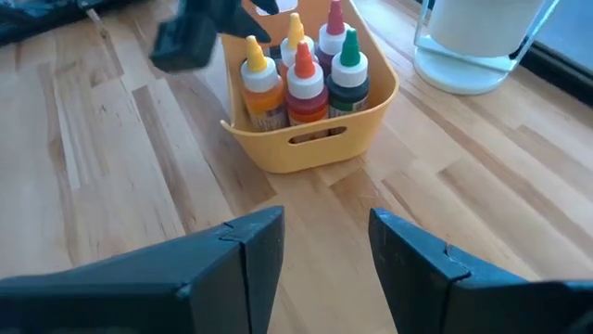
The alignment correction needed for the white cap at (348, 77) in the tool frame is 2.4 cm to the right and 4.1 cm up.
Looking down the gripper's axis, the fingertips are behind the white cap at (348, 77) by 14.0 cm.
